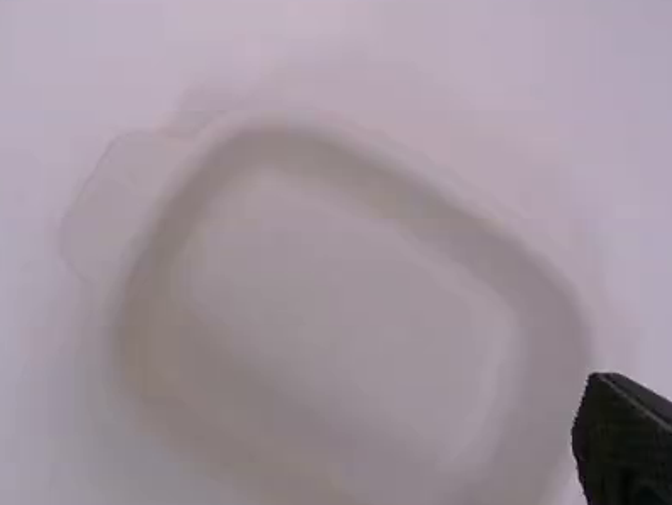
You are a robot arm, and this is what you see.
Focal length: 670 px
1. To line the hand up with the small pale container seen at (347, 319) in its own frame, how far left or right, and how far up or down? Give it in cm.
3.5 cm right, 11.0 cm down.
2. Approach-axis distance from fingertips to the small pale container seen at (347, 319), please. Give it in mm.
About 160 mm.
